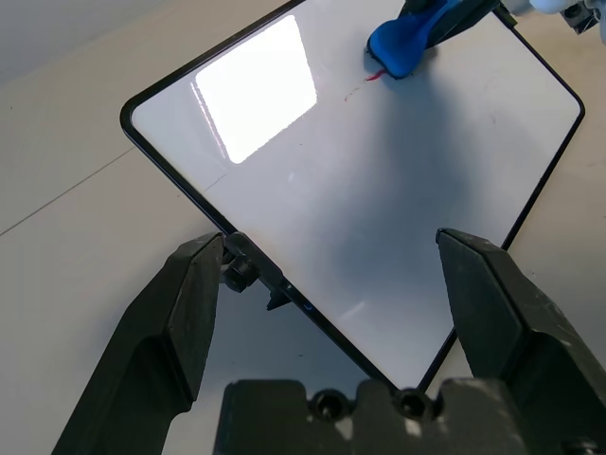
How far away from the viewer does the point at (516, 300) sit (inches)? about 3.1 inches
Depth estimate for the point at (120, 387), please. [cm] about 6.4 centimetres
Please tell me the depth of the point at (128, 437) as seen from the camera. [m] about 0.065 metres
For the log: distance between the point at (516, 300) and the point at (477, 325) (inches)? about 0.6 inches
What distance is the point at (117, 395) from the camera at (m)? about 0.063 metres
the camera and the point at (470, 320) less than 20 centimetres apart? yep
